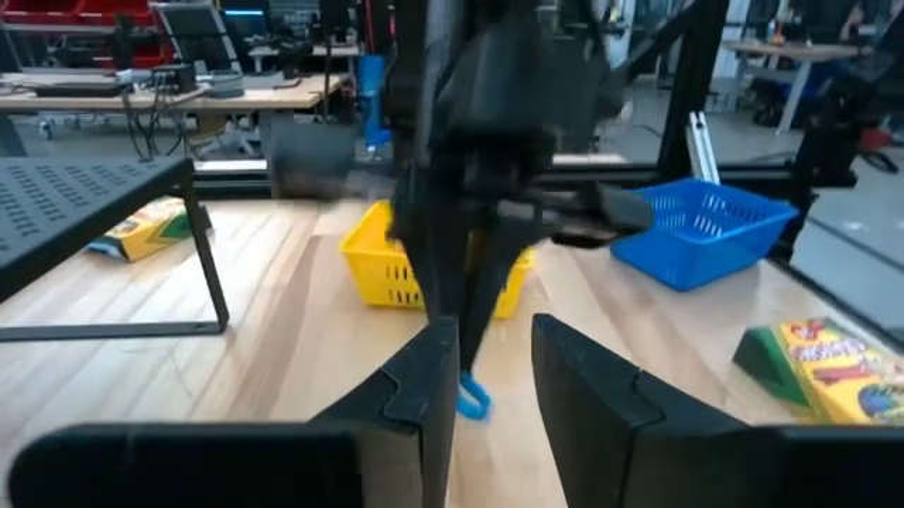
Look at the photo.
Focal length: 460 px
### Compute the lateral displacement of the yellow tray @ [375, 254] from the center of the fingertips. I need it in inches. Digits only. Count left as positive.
+2.9

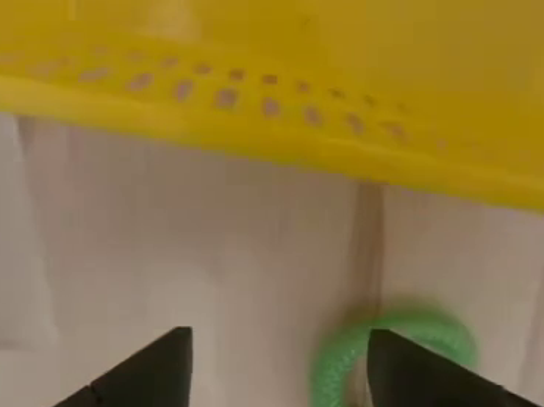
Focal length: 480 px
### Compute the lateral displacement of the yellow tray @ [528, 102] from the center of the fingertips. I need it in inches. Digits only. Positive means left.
-2.3

